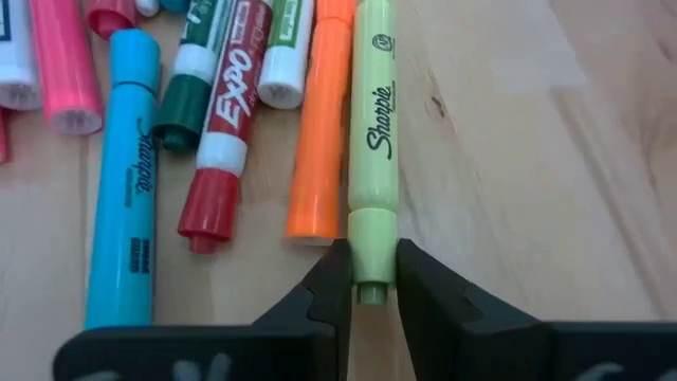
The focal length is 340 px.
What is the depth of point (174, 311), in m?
0.119
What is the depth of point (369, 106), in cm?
11.9
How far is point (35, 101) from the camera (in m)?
0.135
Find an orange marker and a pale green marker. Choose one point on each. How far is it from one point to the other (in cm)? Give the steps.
Orange marker: pixel (325, 118), depth ≈ 12.4 cm
Pale green marker: pixel (372, 149), depth ≈ 11.3 cm
Gap in the image plane ≈ 2.1 cm
Depth gap = 12.4 - 11.3 = 1.1 cm
Distance = sqrt(gap in the image plane^2 + depth gap^2) = sqrt(2.1^2 + 1.1^2) = 2.4 cm
